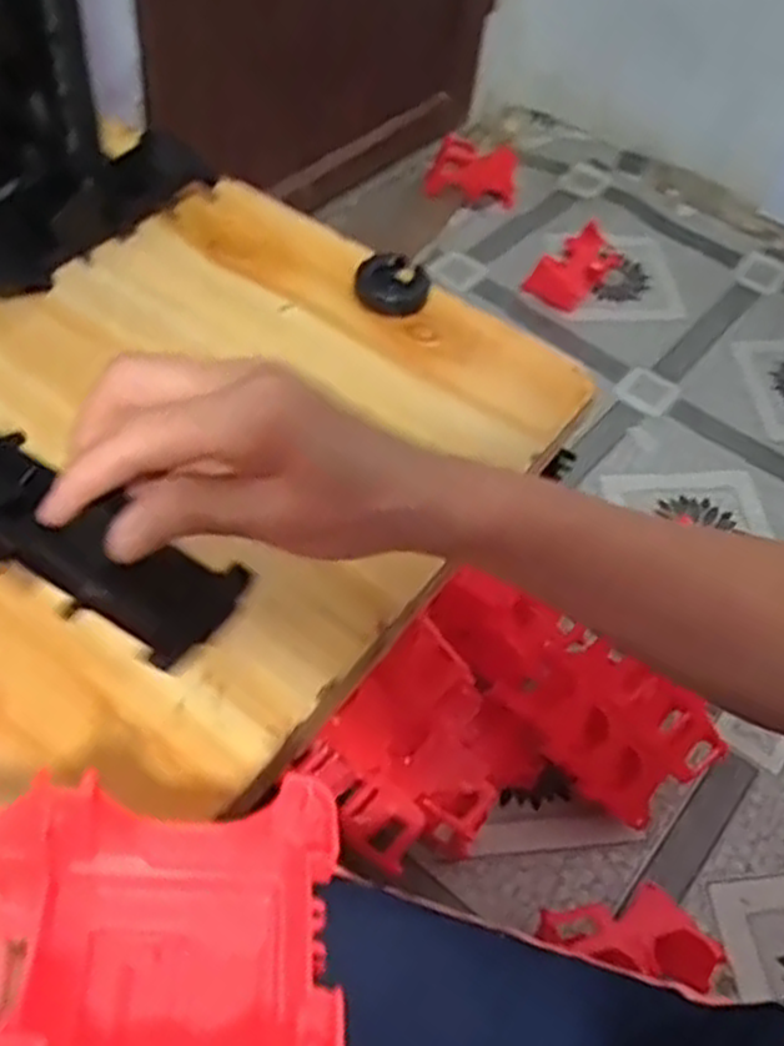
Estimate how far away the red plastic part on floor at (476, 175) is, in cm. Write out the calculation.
Opposite edges: (425, 175), (515, 192)
Physical span: about 15.7 cm
Span in the image = sqrt((515 - 425)^2 + (192 - 175)^2) = 92 px
Focal length: about 930 px
Depth = focal length * physical span / span in the image = 930 * 15.7 / 92 = 158.7 cm
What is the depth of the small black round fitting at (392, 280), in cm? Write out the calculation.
Opposite edges: (353, 284), (431, 284)
Physical span: about 4.9 cm
Span in the image = 431 - 353 = 78 px
Depth = focal length * physical span / span in the image = 930 * 4.9 / 78 = 58.4 cm
